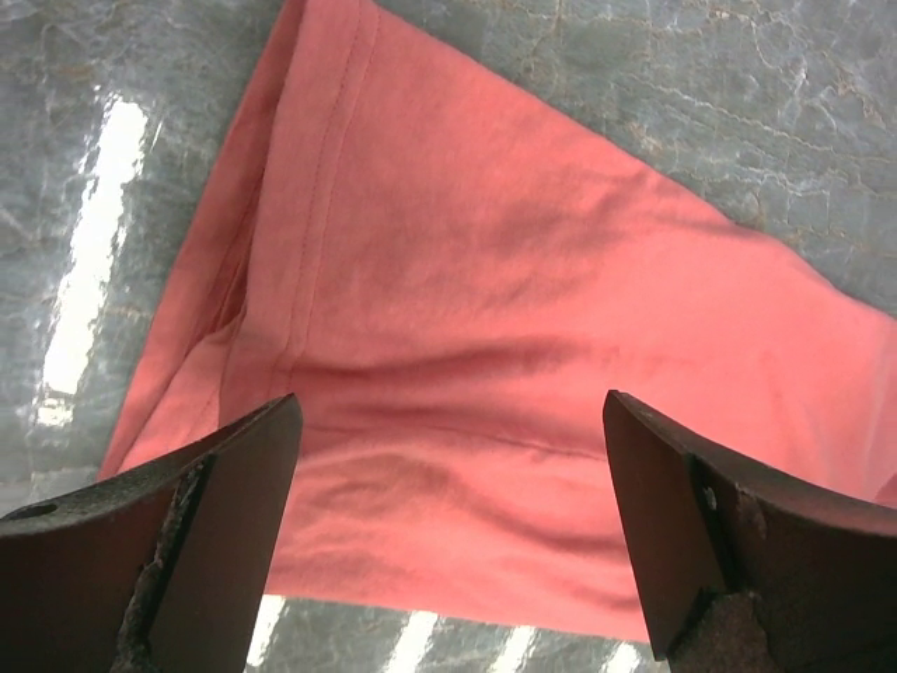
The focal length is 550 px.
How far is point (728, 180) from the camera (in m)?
0.247
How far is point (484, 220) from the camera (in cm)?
20.1
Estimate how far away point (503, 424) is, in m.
0.227
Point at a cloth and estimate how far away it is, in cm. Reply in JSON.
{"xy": [418, 253], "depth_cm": 19.1}
